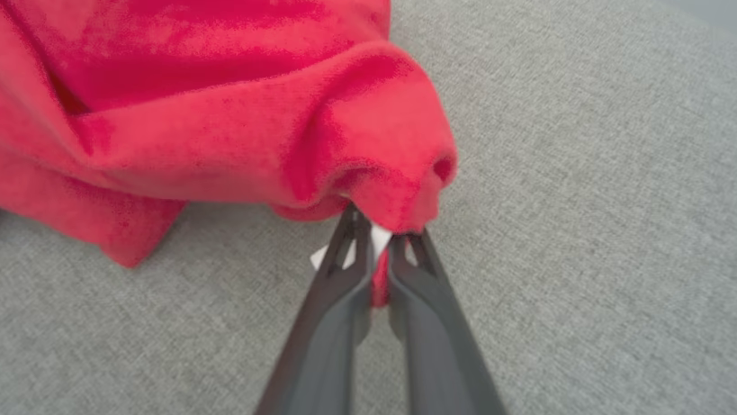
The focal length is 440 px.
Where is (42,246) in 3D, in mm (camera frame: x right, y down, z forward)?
(-110, 13, 147)

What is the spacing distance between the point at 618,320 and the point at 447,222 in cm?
5.9

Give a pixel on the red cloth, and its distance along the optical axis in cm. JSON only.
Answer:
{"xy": [193, 34], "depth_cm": 10.0}

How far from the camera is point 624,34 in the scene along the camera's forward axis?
0.214m

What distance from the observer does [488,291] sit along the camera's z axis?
5.54 inches

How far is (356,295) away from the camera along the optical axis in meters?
0.078

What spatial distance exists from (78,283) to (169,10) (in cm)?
9.5

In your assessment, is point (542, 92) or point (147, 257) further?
point (542, 92)

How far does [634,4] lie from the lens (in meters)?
0.237

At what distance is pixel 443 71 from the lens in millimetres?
188

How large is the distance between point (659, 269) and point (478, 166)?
0.067m

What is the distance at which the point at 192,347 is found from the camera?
0.132 m

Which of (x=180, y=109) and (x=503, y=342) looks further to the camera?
(x=503, y=342)

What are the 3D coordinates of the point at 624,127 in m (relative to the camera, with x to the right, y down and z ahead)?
(0.103, -0.032, 0.177)

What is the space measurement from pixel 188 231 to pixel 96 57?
67 millimetres

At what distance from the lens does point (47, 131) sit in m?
0.100

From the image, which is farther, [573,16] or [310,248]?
[573,16]

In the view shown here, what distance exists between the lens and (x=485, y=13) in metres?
0.213
